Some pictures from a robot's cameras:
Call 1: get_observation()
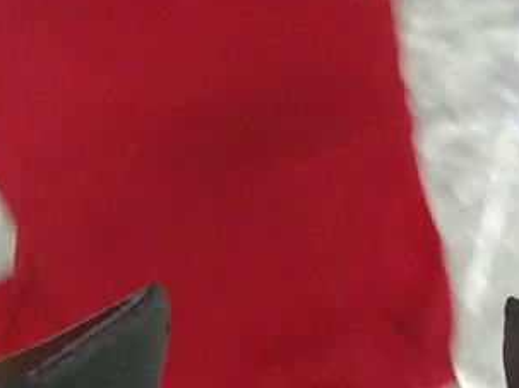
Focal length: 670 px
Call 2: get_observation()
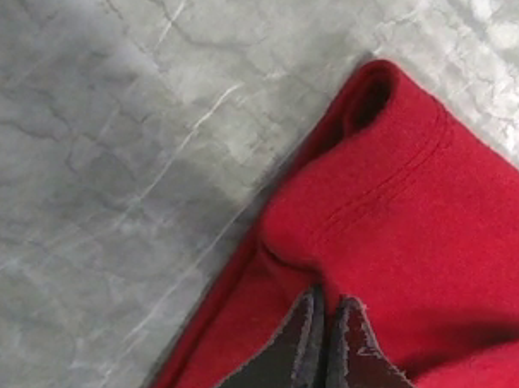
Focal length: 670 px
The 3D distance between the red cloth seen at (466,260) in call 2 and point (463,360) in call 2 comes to 4.5 cm.
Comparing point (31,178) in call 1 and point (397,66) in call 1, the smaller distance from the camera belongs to point (31,178) in call 1.
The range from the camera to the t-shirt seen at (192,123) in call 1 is 29.1 cm.
